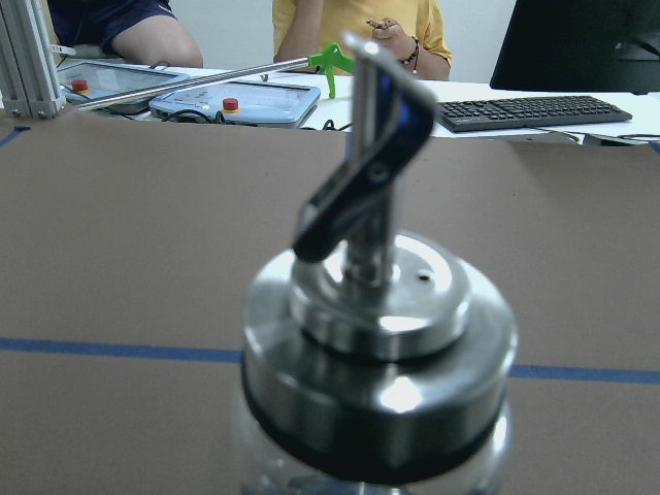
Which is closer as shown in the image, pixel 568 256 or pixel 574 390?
pixel 574 390

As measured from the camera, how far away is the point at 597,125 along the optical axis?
101.2 cm

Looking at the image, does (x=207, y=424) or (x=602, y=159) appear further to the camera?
(x=602, y=159)

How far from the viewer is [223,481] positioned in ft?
0.753

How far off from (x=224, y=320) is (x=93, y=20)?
1.484m

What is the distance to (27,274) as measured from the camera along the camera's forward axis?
35.2 centimetres

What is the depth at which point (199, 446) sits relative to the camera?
24.4 centimetres

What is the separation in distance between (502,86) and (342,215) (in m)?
0.713

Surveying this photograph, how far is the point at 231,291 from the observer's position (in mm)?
348

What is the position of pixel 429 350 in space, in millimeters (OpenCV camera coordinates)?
(17, 18, 80)

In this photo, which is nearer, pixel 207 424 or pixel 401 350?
pixel 401 350

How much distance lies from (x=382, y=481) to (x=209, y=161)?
19.40 inches

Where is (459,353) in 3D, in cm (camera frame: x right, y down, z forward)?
(2.2, 1.9, 8.3)

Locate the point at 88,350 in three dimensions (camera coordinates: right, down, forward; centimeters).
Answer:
(-15.0, 6.4, 29.3)

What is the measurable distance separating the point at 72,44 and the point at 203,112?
903 millimetres

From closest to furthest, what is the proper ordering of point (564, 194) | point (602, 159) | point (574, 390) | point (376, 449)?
point (376, 449), point (574, 390), point (564, 194), point (602, 159)

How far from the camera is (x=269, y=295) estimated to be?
93 millimetres

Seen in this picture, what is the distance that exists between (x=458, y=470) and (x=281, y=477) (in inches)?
1.29

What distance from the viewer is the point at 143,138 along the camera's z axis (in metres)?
0.576

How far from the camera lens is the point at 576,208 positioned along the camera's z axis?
48.3 centimetres

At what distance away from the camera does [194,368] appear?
28.7cm

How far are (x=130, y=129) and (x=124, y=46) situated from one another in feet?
3.293

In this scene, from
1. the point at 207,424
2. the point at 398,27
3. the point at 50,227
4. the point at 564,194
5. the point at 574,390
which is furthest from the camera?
the point at 398,27
